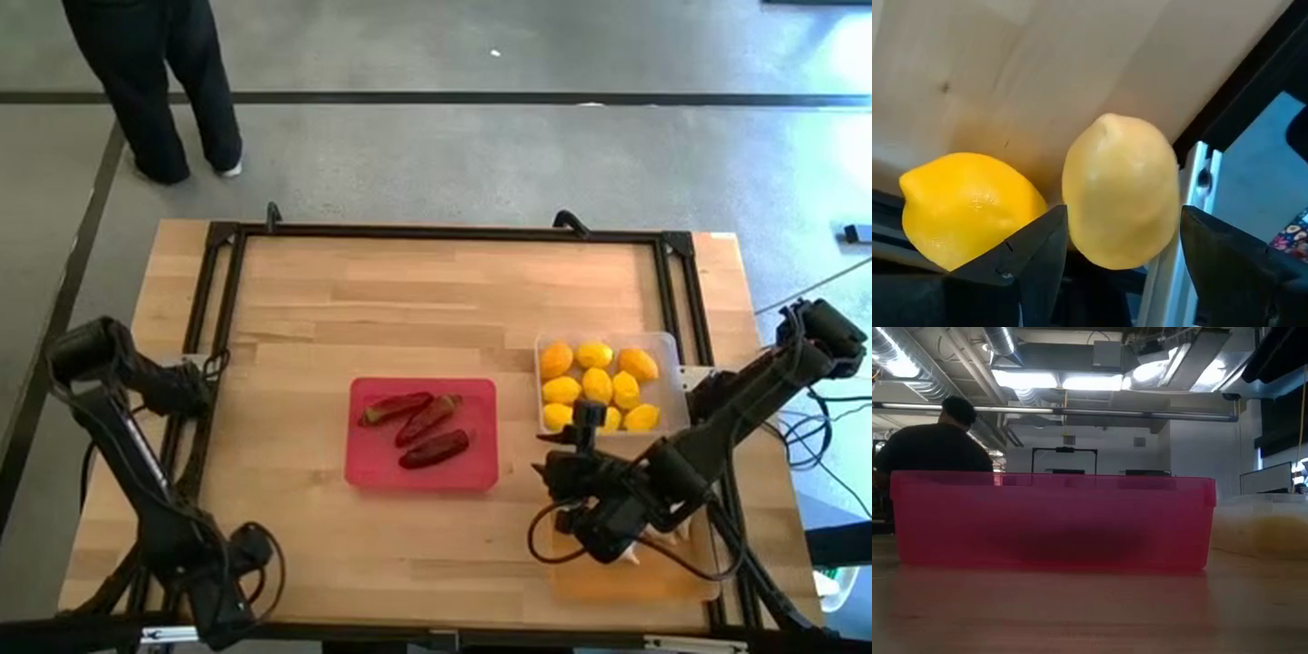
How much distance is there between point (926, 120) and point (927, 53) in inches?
1.33

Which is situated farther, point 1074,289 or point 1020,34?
point 1074,289

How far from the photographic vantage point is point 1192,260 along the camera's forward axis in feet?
0.26

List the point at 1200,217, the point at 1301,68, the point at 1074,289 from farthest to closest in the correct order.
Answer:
the point at 1074,289
the point at 1301,68
the point at 1200,217

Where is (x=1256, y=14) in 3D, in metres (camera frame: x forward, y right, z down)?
(0.132, 0.075, -0.067)

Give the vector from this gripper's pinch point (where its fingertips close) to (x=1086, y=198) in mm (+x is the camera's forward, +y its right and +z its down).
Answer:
(1, -11, -7)

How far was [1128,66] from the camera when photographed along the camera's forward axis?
0.459ft

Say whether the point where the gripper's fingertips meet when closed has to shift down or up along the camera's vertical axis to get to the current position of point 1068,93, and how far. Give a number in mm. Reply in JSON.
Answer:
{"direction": "up", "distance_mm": 55}

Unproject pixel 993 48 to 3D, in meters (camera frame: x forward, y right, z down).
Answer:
(0.128, -0.042, -0.050)

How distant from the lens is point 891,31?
119 millimetres

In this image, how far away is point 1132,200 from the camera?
0.11 metres

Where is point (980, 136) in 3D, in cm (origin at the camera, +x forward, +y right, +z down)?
(15.2, -5.7, -1.4)

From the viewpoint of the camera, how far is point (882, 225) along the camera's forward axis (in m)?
0.16

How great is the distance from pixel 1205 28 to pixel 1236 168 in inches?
3.47

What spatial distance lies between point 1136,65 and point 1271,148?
0.323 feet

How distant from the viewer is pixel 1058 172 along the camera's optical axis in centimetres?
17.0

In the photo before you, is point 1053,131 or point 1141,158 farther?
point 1053,131

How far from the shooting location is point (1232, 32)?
13.5cm

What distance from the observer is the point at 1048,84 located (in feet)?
0.46

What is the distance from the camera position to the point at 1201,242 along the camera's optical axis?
2.98 inches

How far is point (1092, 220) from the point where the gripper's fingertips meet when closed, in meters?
0.009

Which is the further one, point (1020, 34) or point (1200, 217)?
point (1020, 34)

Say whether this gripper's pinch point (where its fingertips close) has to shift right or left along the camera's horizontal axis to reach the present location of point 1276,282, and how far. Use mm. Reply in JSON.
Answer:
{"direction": "right", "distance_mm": 26}

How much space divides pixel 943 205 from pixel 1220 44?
14.3 centimetres

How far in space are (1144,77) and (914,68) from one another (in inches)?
4.13

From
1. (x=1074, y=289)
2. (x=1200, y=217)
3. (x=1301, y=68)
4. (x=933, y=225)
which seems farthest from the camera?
(x=1074, y=289)

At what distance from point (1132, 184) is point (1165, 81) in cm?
6.6
